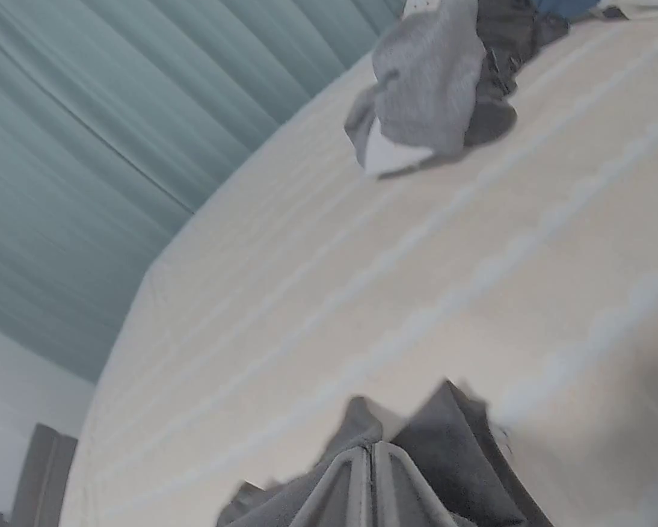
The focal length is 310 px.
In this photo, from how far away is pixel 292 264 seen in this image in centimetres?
37.3

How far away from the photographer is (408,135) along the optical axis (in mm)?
276

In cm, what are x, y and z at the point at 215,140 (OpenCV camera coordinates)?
(-52.6, -56.3, 136.3)

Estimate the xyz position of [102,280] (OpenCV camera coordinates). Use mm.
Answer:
(-1362, 80, 1664)

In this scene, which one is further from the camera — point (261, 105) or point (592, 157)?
point (261, 105)

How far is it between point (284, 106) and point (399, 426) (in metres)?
1.432

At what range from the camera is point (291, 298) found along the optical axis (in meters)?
0.329

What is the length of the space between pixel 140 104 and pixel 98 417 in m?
1.252

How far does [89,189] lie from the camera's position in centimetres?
137.7

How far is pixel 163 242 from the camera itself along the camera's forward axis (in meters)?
1.595

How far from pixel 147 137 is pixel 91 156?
1.062ft

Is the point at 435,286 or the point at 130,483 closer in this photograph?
the point at 435,286

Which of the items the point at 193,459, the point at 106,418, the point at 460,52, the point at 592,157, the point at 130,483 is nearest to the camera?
the point at 592,157

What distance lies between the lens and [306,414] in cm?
21.8

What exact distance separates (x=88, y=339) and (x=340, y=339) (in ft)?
7.947

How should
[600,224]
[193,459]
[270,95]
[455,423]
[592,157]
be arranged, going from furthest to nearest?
[270,95]
[193,459]
[592,157]
[600,224]
[455,423]

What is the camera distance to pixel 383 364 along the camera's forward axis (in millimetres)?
199

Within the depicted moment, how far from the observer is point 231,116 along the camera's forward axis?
4.326 feet

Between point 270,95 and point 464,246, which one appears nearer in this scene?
point 464,246

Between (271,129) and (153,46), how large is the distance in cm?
64.6

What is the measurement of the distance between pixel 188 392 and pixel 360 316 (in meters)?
0.282

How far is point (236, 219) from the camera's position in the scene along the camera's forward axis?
28.18 inches

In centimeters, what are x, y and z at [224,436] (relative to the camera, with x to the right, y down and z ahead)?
(-10.5, 16.4, 27.0)
